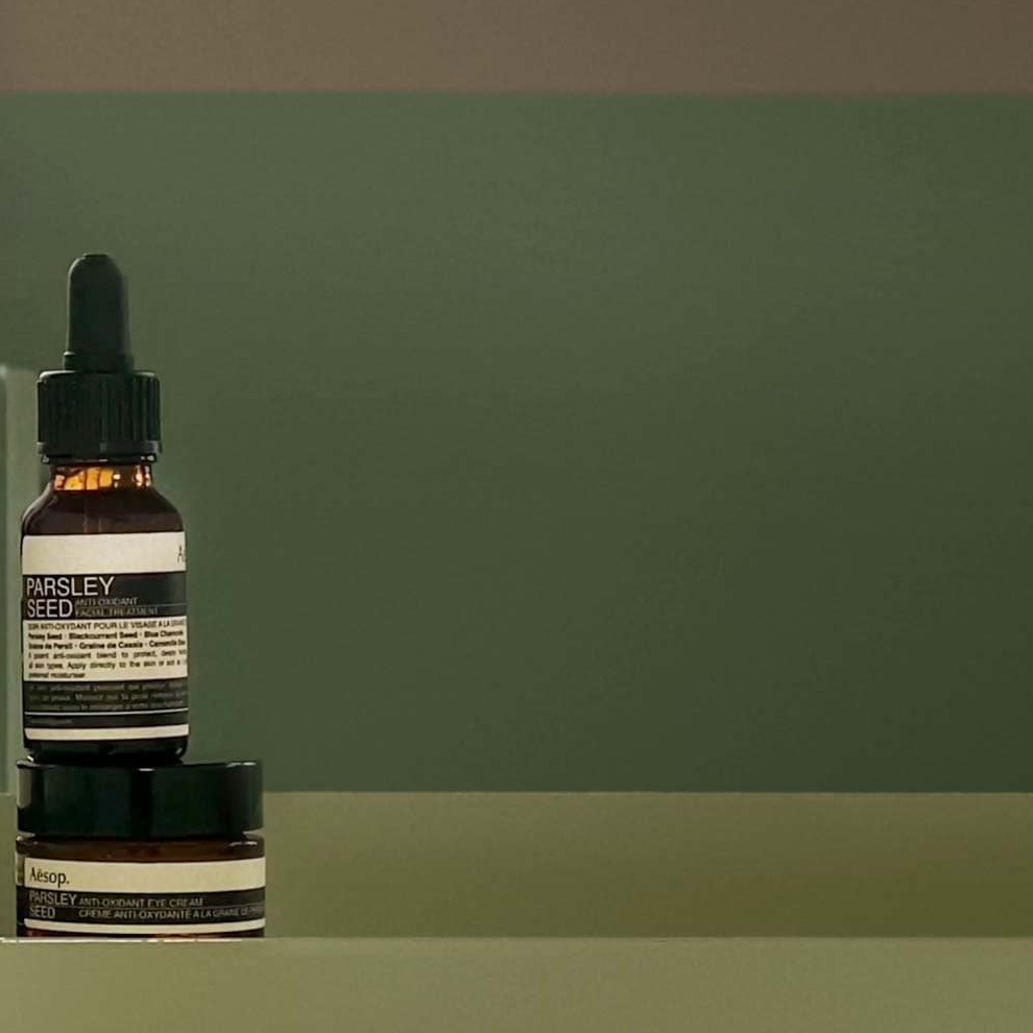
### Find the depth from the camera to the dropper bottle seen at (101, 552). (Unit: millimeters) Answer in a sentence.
The dropper bottle seen at (101, 552) lies at roughly 765 millimeters from the camera.

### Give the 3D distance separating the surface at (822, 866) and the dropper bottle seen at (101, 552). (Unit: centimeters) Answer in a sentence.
The real-world distance between the surface at (822, 866) and the dropper bottle seen at (101, 552) is approximately 19.9 centimeters.

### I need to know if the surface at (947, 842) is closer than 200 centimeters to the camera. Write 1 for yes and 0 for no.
1

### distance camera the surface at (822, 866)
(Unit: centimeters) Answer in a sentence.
The distance between the lens and the surface at (822, 866) is 81.4 centimeters.

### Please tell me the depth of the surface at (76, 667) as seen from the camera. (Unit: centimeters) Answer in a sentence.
Measured from the camera, the surface at (76, 667) is 76.3 centimeters away.

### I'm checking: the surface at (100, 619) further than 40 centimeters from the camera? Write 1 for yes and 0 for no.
1

